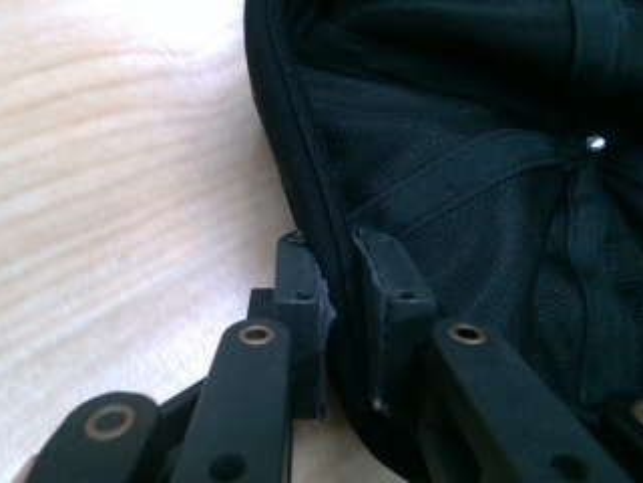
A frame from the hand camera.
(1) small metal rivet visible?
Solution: yes
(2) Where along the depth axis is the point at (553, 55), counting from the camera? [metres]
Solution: It's about 0.141 meters away.
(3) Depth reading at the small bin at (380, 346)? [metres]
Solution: There isn't a small bin in this view.
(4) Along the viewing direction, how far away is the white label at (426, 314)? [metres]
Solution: I don't see the white label anywhere in the frame.
